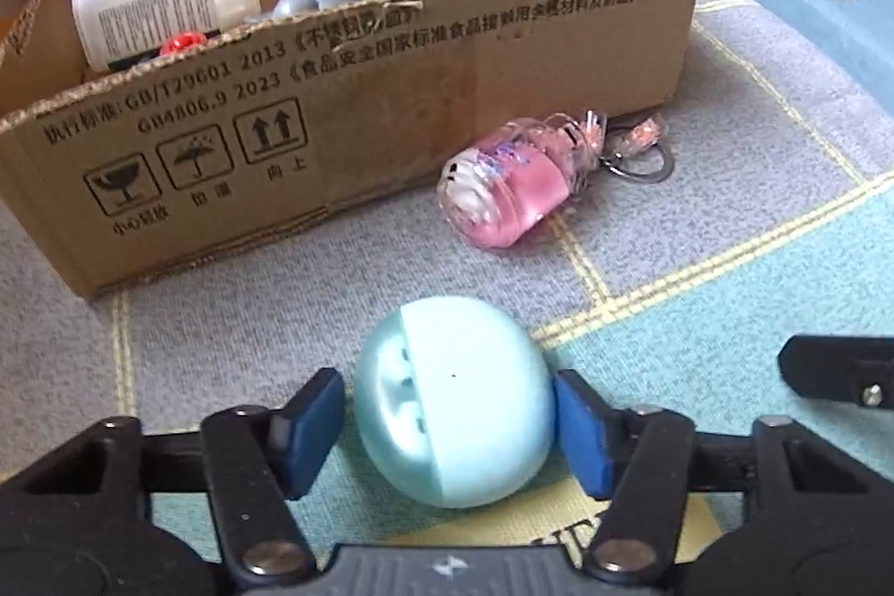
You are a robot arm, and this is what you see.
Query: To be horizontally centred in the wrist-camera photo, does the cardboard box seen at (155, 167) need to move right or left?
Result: Right.
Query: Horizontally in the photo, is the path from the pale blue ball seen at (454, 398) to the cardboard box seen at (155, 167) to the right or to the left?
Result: Left.
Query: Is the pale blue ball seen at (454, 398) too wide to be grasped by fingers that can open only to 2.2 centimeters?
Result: Yes.
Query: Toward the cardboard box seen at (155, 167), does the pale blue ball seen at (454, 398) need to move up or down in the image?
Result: Up.
